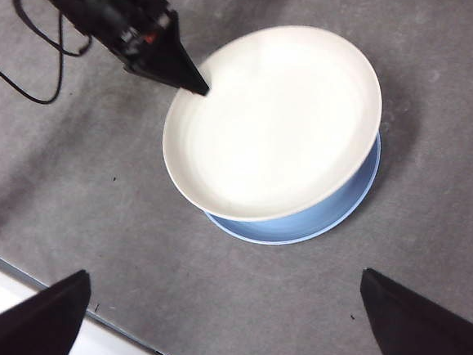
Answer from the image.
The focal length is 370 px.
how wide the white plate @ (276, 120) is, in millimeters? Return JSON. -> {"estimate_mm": 203}
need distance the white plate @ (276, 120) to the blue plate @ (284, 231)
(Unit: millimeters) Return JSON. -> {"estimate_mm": 111}
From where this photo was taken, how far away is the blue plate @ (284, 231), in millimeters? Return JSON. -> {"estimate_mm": 366}
